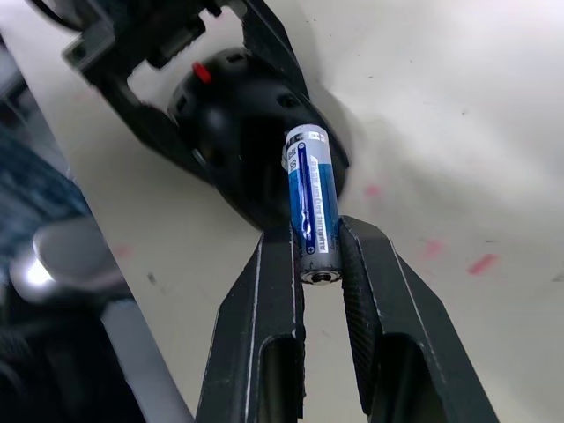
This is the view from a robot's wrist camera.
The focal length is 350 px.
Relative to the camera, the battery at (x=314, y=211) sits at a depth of 98 mm.
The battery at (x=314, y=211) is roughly 13 mm across.
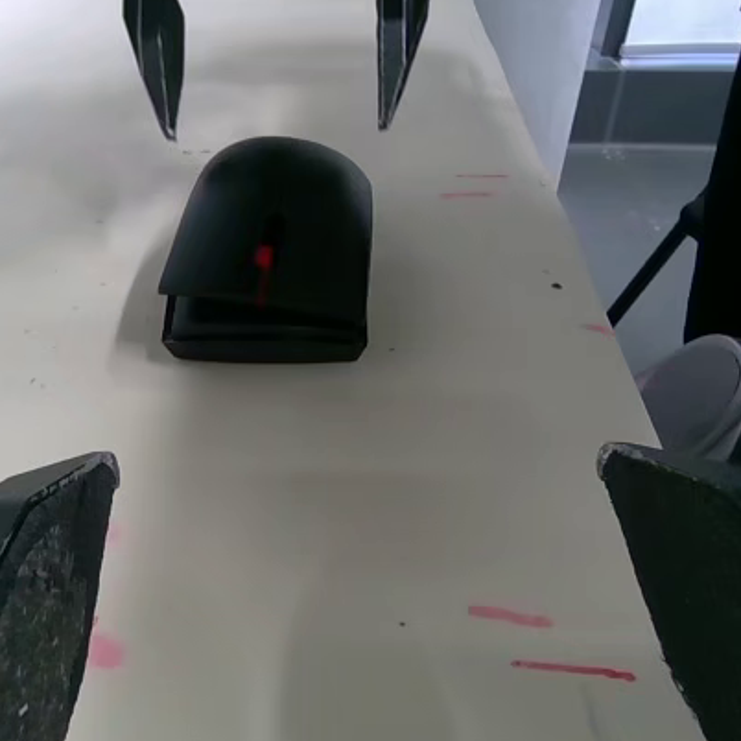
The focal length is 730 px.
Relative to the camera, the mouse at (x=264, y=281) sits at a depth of 205 mm.
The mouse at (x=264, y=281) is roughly 61 mm across.
